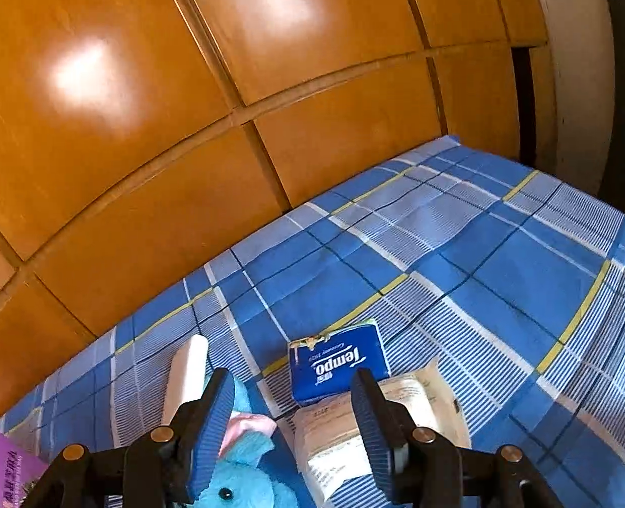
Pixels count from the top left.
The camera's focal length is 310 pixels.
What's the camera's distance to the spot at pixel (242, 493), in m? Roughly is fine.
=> The spot at pixel (242, 493) sits about 0.14 meters away.
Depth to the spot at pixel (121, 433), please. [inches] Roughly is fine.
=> I'd say 9 inches.
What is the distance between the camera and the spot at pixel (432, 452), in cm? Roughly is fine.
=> Somewhere near 6 centimeters.
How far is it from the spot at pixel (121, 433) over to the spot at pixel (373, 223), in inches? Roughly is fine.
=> Somewhere around 15 inches.
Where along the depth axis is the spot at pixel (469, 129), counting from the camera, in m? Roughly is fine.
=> Maybe 0.62 meters.
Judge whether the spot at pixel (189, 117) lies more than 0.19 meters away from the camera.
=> Yes
